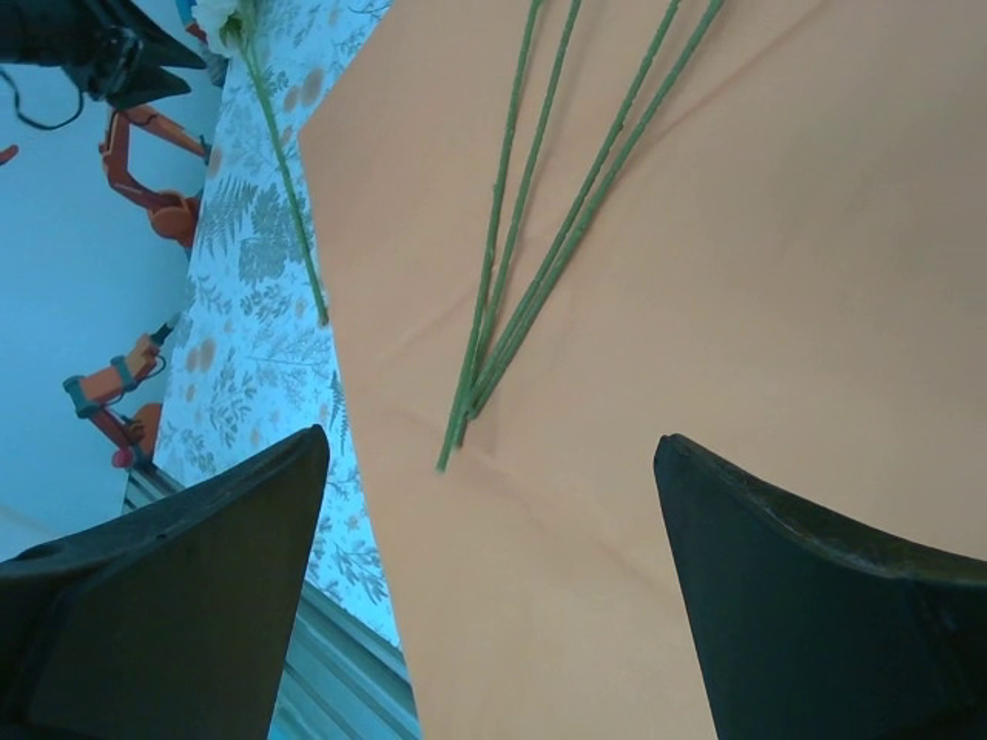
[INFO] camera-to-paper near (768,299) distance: 0.266 m
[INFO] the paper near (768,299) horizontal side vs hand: Right
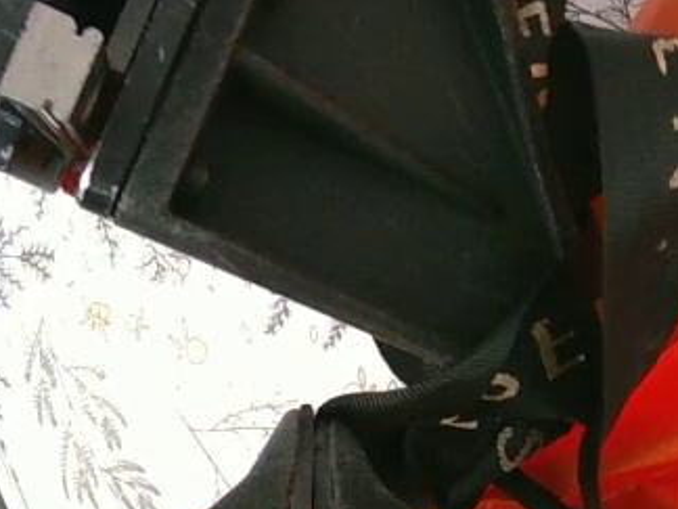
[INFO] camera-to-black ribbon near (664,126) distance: 0.107 m
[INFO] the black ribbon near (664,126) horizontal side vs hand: Right
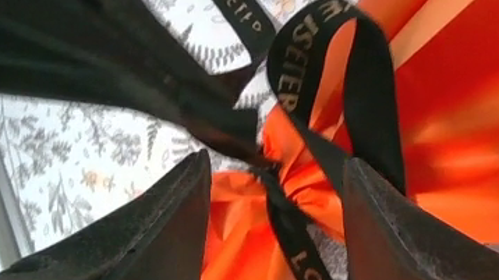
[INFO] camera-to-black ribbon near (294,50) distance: 0.224 m
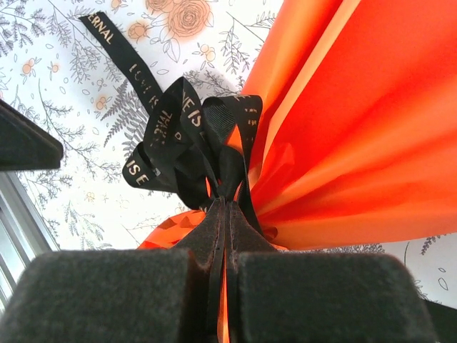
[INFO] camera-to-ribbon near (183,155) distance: 0.178 m
